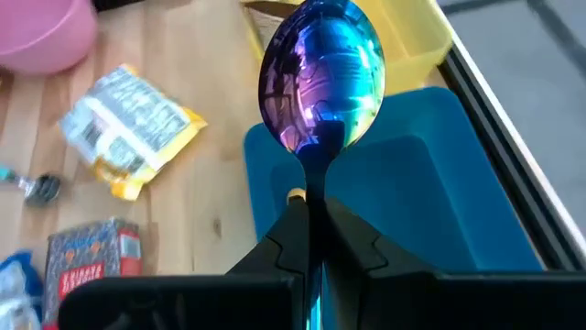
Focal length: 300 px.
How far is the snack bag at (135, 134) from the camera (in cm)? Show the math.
True span: about 11.5 cm
Endpoints: (89, 90), (165, 163)
Span in pixels = sqrt((165 - 89)^2 + (163 - 90)^2) = 105 px
Depth = focal length * true span / span in pixels = 300 * 11.5 / 105 = 32.9 cm
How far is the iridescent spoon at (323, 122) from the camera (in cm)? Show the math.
True span: about 3.8 cm
Endpoints: (259, 96), (360, 137)
Span in pixels = sqrt((360 - 259)^2 + (137 - 96)^2) = 109 px
Depth = focal length * true span / span in pixels = 300 * 3.8 / 109 = 10.5 cm
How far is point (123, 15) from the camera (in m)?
0.438
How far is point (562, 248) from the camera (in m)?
0.243
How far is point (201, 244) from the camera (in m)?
0.290
